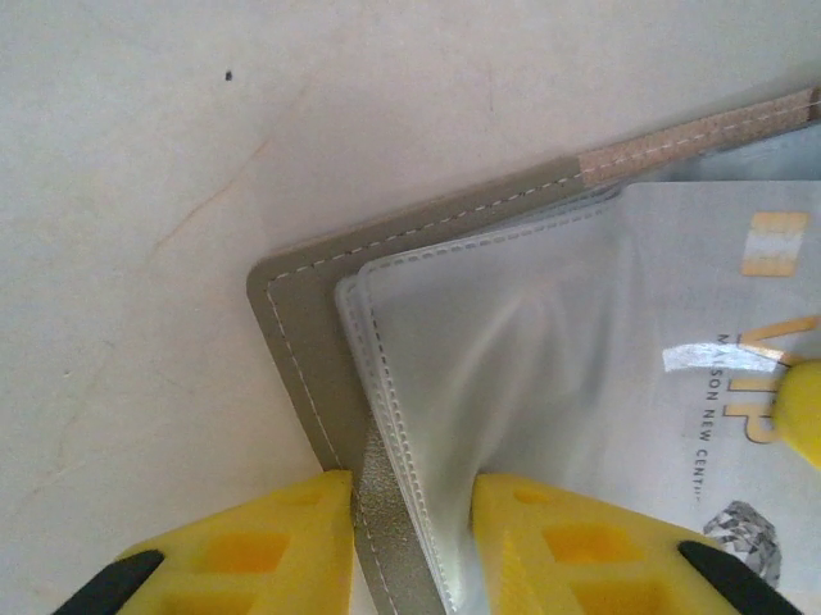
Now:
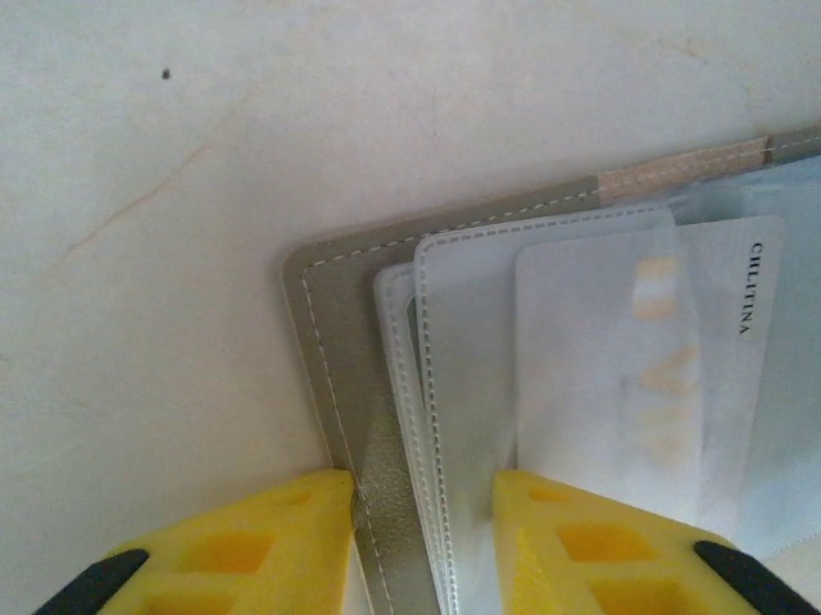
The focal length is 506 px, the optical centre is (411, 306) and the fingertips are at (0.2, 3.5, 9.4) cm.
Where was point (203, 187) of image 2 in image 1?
[267, 181]
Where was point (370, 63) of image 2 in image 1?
[421, 42]
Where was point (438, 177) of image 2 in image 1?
[496, 152]
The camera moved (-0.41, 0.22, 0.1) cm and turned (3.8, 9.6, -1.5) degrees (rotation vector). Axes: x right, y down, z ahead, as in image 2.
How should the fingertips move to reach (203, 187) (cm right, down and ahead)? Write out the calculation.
Match in image 1: (267, 181)
Lens distortion: small
Without the rotation = (267, 181) rotated by (-3.8, -9.6, 1.5) degrees = (176, 204)
Parallax in x = 176 - 203 = -27 px
Pixels from centre = 176 - 411 = -235 px
Depth = (focal length * move right - pixels from centre * move ahead) / parallax = (506 * (-0.41) - (-235) * 0.1) / (-27) = (-207.46 - (-23.5)) / (-27) = -183.96 / (-27) = 6.8 cm
Right of the camera = (x - centre x) * depth / focal length = (203 - 411) * 6.8 / 506 = -2.8 cm
Down from the camera = (y - centre y) * depth / focal length = (187 - 306) * 6.8 / 506 = -1.6 cm
Offset = (right, down, depth) - fingertips = (-2.8, -1.6, 6.8) - (0.2, 3.5, 9.4) = (-3.0, -5.1, -2.6) cm
Is that point where the fingertips would close? no
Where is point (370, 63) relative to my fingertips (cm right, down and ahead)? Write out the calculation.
Match in image 1: (421, 42)
Lens distortion: small
Without the rotation = (421, 42) rotated by (-3.8, -9.6, 1.5) degrees = (343, 80)
Parallax in x = 343 - 370 = -27 px
Pixels from centre = 343 - 411 = -68 px
Depth = (focal length * move right - pixels from centre * move ahead) / parallax = (506 * (-0.41) - (-68) * 0.1) / (-27) = (-207.46 - (-6.8)) / (-27) = -200.66 / (-27) = 7.4 cm
Right of the camera = (x - centre x) * depth / focal length = (370 - 411) * 7.4 / 506 = -0.6 cm
Down from the camera = (y - centre y) * depth / focal length = (63 - 306) * 7.4 / 506 = -3.6 cm
Offset = (right, down, depth) - fingertips = (-0.6, -3.6, 7.4) - (0.2, 3.5, 9.4) = (-0.8, -7.1, -2.0) cm
Is that point where the fingertips would close? no
